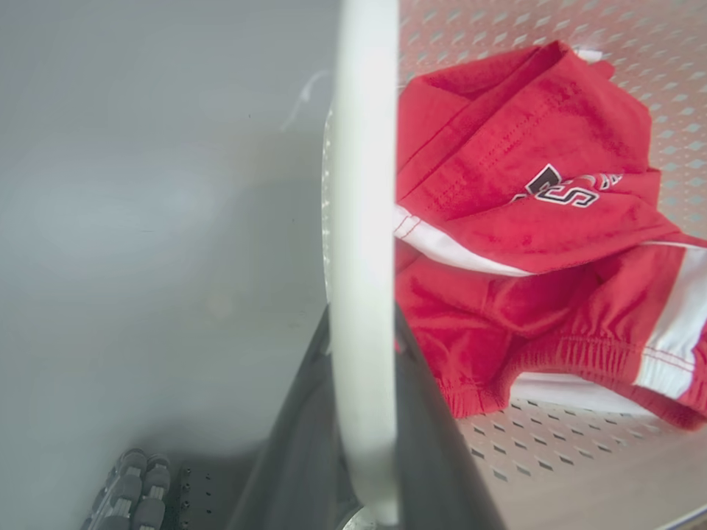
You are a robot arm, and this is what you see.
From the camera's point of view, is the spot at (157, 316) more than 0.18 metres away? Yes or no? Yes
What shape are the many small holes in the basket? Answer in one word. Diamond
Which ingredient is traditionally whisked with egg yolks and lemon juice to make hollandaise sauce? Melted butter
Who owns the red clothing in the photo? Can't tell from the photo
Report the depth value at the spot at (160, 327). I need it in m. The camera is 0.381 metres from the spot at (160, 327).
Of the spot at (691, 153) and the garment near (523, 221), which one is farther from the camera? The spot at (691, 153) is further.
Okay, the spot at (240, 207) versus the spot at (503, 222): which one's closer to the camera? The spot at (503, 222), I think.
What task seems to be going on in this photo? A robot or hand-held gripper seems to be handling laundry in a basket.
